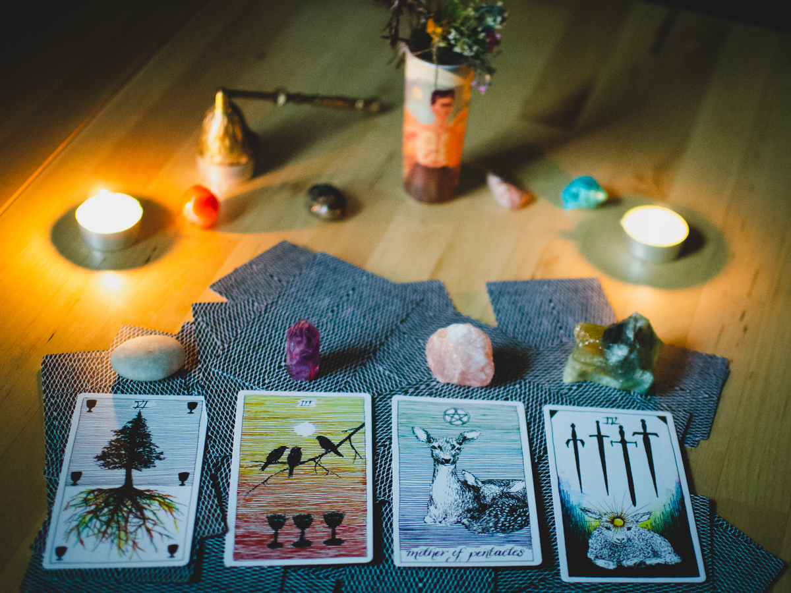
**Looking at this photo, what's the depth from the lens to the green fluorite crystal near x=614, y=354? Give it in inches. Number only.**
22.0

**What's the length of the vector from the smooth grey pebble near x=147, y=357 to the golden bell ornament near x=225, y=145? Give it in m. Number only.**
0.168

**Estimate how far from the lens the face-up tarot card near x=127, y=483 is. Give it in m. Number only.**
0.514

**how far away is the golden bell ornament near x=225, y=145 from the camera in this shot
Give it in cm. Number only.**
65.4

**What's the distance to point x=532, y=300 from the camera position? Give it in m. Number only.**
0.618

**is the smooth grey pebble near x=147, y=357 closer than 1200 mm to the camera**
yes

